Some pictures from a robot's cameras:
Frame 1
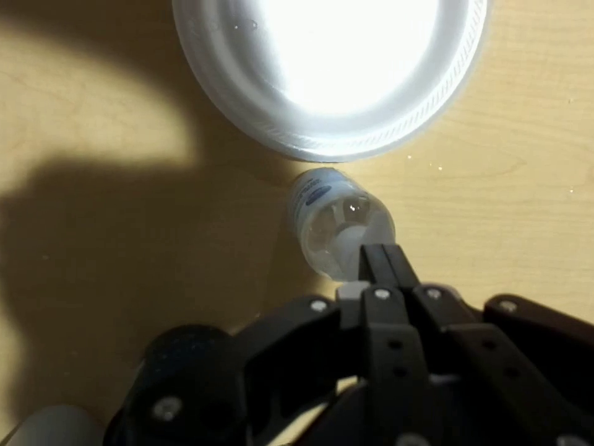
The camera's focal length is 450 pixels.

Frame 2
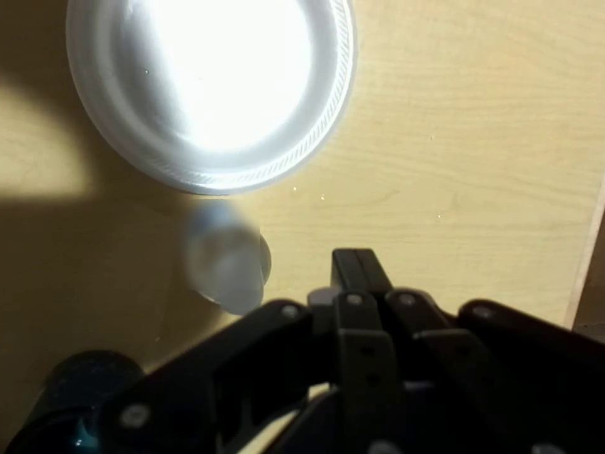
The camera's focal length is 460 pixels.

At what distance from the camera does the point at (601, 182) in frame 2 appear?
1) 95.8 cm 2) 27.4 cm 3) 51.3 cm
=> 3
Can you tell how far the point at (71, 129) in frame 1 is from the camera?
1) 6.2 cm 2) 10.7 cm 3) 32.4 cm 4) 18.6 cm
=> 3
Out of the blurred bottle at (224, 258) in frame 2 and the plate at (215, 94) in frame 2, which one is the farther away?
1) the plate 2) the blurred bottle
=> 1
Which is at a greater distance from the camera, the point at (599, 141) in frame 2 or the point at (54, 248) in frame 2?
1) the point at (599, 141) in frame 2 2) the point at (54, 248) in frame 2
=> 1
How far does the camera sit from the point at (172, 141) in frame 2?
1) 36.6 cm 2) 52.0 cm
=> 1
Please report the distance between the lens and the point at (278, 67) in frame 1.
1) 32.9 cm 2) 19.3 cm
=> 1
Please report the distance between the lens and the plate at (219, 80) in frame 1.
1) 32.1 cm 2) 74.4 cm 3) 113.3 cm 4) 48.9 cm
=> 1
